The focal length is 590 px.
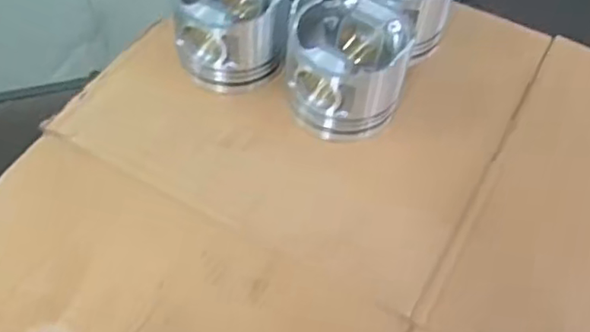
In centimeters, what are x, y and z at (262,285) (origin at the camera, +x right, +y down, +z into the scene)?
(-2.7, 10.0, 49.2)

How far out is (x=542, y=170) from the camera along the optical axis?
1.833 feet

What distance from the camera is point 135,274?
49.9 cm

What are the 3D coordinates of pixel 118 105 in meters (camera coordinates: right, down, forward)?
(-0.177, -0.059, 0.595)

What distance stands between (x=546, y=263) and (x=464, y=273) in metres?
0.071

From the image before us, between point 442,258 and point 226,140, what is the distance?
0.231 meters

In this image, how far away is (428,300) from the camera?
483 millimetres

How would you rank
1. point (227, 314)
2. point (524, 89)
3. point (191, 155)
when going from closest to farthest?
point (227, 314), point (191, 155), point (524, 89)

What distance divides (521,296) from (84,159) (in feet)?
1.325

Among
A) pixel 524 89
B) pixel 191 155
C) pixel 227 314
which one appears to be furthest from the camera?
pixel 524 89

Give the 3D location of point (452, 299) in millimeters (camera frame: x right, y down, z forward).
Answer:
(129, 110, 485)

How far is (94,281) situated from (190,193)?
0.114 m

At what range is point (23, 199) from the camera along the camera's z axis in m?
0.524

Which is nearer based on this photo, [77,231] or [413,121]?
[77,231]

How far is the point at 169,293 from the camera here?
1.609 feet

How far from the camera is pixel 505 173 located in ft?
1.824

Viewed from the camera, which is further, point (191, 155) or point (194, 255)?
point (191, 155)

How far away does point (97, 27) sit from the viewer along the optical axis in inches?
56.59

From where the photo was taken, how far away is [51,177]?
0.536 m

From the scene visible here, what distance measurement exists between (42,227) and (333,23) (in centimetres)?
32.8

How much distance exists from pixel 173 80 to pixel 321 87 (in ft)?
0.573

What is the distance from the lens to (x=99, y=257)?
0.506 meters

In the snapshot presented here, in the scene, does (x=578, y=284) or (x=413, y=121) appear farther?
(x=413, y=121)
